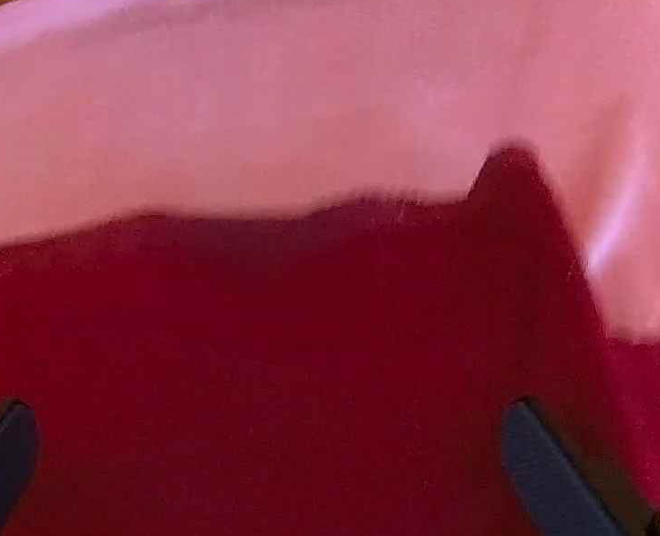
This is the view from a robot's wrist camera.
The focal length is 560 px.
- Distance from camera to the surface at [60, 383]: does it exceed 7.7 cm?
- Yes
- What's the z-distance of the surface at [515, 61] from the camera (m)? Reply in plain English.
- The camera is separated from the surface at [515, 61] by 0.262 m.
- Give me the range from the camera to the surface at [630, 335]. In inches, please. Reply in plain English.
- Seen from the camera, the surface at [630, 335] lies at a depth of 6.4 in.
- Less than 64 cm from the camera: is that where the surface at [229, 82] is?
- Yes
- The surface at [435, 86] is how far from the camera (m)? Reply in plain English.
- The range from the camera to the surface at [435, 86] is 0.254 m.
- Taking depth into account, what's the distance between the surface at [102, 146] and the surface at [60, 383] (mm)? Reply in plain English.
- The surface at [102, 146] and the surface at [60, 383] are 133 mm apart.
